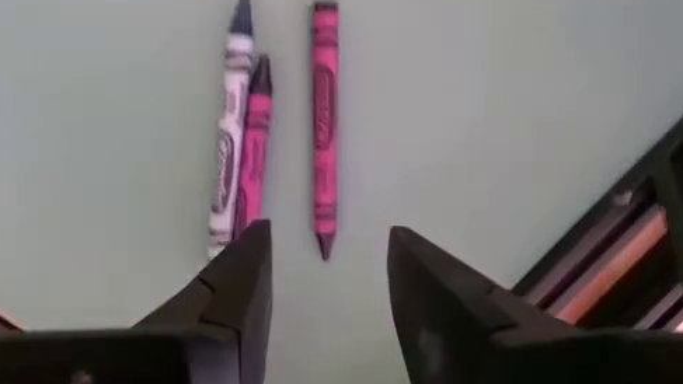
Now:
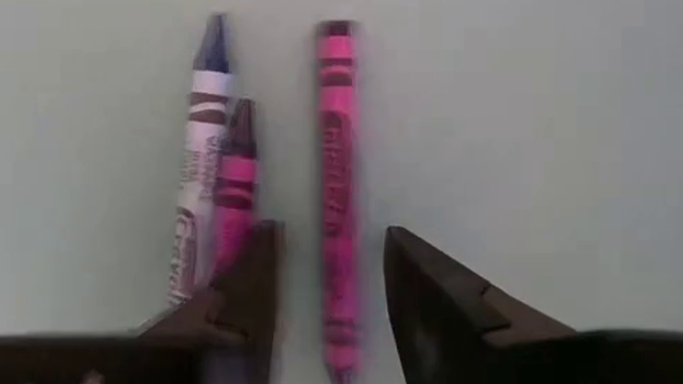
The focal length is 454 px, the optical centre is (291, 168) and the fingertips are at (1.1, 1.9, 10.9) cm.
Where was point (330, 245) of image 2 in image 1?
[319, 155]
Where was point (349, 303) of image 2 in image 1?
[330, 192]
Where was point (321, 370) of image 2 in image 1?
[310, 235]
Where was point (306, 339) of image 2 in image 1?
[298, 214]
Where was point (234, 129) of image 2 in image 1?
[257, 77]
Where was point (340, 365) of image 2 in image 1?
[322, 232]
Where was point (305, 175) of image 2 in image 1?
[302, 105]
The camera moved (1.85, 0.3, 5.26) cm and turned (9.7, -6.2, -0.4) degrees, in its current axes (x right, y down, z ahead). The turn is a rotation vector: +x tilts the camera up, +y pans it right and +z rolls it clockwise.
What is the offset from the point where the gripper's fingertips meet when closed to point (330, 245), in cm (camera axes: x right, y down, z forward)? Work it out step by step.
In image 1: (319, 155)
Lens distortion: small
Without the rotation = (319, 155) rotated by (-9.7, 6.2, 0.4) degrees = (369, 233)
Shift in x = 369 - 330 = 39 px
Pixels from centre = 369 - 291 = 78 px
Depth = (focal length * move right - pixels from centre * move ahead) / shift = (454 * 1.85 - 78 * 5.26) / 39 = (839.9 - 410.28) / 39 = 429.62 / 39 = 11.0 cm
Right of the camera = (x - centre x) * depth / focal length = (330 - 291) * 11.0 / 454 = 0.9 cm
Down from the camera = (y - centre y) * depth / focal length = (245 - 168) * 11.0 / 454 = 1.9 cm
Offset = (right, down, depth) - fingertips = (0.9, 1.9, 11.0) - (1.1, 1.9, 10.9) = (-0.2, 0.0, 0.1) cm
Would the fingertips close on that exact spot? yes
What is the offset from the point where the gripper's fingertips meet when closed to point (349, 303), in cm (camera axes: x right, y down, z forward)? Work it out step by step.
In image 1: (330, 192)
Lens distortion: small
Without the rotation = (330, 192) rotated by (-9.7, 6.2, 0.4) degrees = (381, 272)
Shift in x = 381 - 349 = 32 px
Pixels from centre = 381 - 291 = 90 px
Depth = (focal length * move right - pixels from centre * move ahead) / shift = (454 * 1.85 - 90 * 5.26) / 32 = (839.9 - 473.4) / 32 = 366.5 / 32 = 11.5 cm
Right of the camera = (x - centre x) * depth / focal length = (349 - 291) * 11.5 / 454 = 1.5 cm
Down from the camera = (y - centre y) * depth / focal length = (303 - 168) * 11.5 / 454 = 3.4 cm
Offset = (right, down, depth) - fingertips = (1.5, 3.4, 11.5) - (1.1, 1.9, 10.9) = (0.4, 1.5, 0.6) cm
Would the fingertips close on that exact spot? maybe
